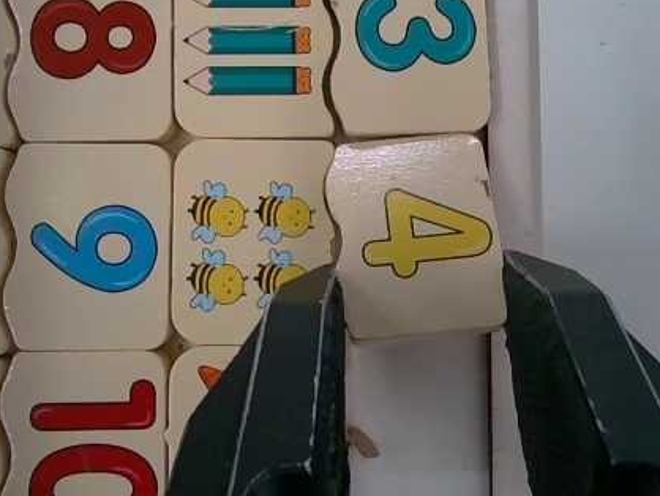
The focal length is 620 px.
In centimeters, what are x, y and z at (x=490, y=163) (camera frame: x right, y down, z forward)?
(2.9, -1.5, 11.0)

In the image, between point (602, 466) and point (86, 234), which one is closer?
point (602, 466)

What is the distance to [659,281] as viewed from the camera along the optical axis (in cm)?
11.3

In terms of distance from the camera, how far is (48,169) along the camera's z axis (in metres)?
0.107

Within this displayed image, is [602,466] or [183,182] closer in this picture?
[602,466]

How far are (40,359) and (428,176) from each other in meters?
0.072

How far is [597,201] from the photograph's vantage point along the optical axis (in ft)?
0.371

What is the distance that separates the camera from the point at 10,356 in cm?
10.7

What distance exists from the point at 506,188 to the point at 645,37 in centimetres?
4.1

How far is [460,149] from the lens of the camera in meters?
0.101

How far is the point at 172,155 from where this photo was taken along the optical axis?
4.26 inches

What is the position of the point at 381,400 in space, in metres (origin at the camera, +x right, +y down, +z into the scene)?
(0.009, 0.027, 0.109)

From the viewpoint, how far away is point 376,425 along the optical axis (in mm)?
109

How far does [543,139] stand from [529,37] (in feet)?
0.063

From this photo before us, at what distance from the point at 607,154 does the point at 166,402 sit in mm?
92

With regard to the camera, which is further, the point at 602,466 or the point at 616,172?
the point at 616,172

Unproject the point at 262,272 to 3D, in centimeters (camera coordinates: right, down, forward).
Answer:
(-1.1, 0.4, 10.7)

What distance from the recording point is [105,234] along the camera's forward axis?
0.107 m

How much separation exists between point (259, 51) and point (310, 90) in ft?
0.037

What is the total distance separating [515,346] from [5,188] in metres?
0.088

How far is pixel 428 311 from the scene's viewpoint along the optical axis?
95 millimetres
